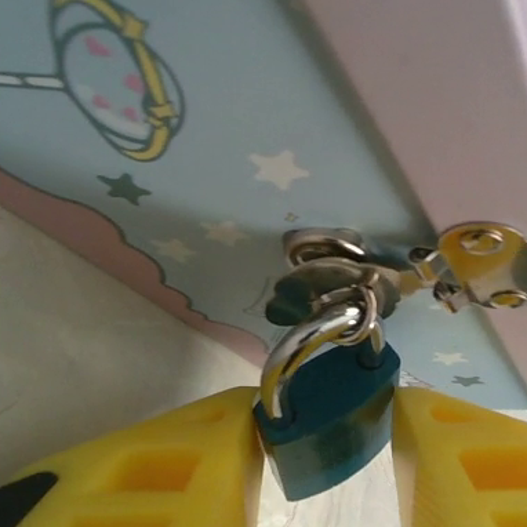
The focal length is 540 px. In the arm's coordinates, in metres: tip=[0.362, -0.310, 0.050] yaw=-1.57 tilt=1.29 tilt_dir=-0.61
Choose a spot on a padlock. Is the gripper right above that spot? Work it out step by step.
Padlock: pixel (333, 409)
Going straight down, the gripper lands at: (329, 416)
Offset right in the image ≈ -0.012 m
Offset up in the image ≈ 0.000 m
Image right, in the arm's axes = (cos(yaw), sin(yaw)) = (cos(-1.57), sin(-1.57)) = (0.001, -1.000)
Image up, in the arm's axes = (-sin(yaw), cos(yaw)) = (1.000, 0.001)
Move = offset right × image right + offset up × image up = -0.012 × (0.001, -1.000) + 0.000 × (1.000, 0.001) = (0.000, 0.012) m
New position = tip + move = (0.362, -0.310) + (0.000, 0.012) = (0.362, -0.298) m
Distance to move = √(0.000² + 0.012²) = 0.012 m
Lined up (within 0.02 m)? 0.012 < 0.02, so yes
